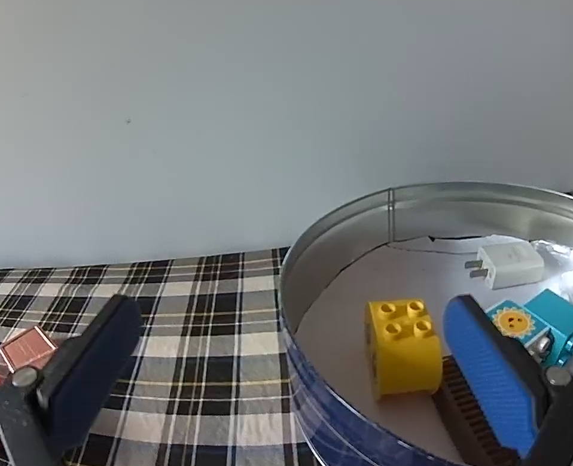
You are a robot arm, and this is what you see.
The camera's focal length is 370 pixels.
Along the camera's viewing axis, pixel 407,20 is 0.280 m out.
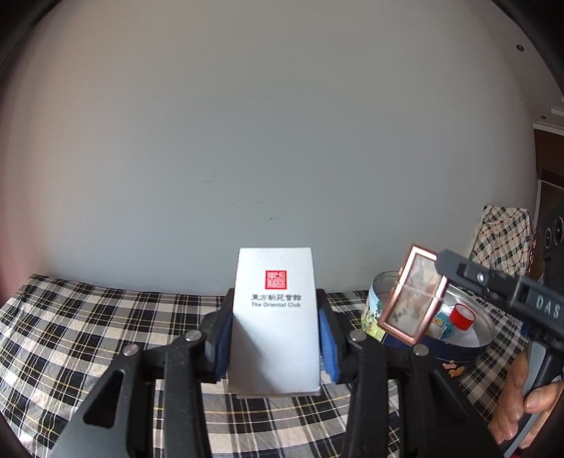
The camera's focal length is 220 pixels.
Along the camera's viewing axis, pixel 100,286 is 0.292 m out.
